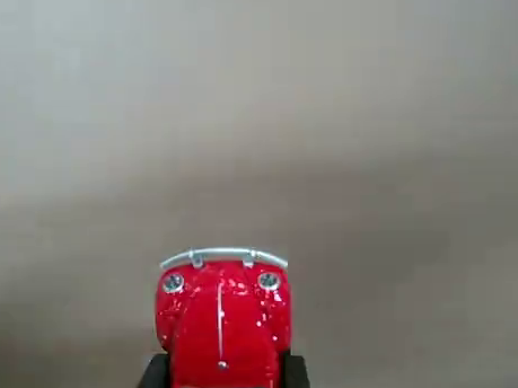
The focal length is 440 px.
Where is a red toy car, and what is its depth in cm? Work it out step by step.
Pixel: (222, 297)
Edges: (170, 373), (279, 373)
Apparent size = 279 − 170 = 109 px
Real size ≈ 3.2 cm
Depth = focal length × real size / apparent size = 440 × 3.2 / 109 = 12.9 cm
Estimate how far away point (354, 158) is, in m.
0.338
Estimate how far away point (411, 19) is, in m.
0.310
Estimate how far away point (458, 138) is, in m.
0.341
